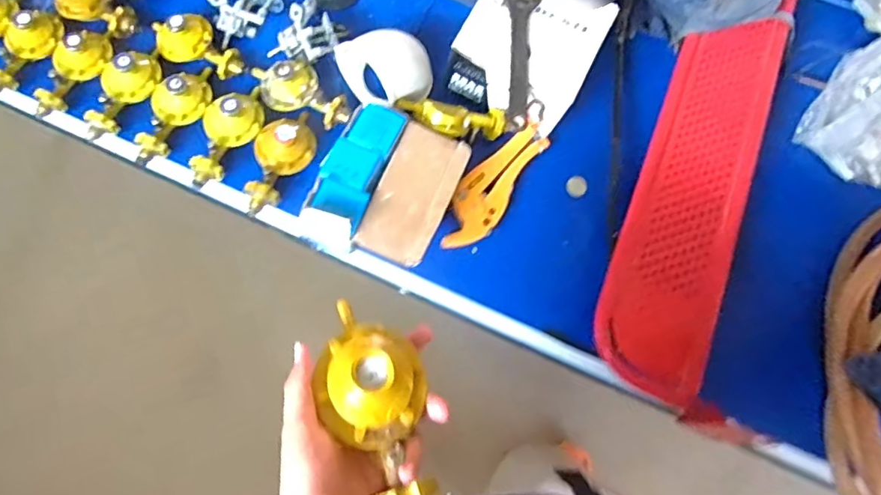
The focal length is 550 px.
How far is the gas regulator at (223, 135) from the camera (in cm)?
77.4
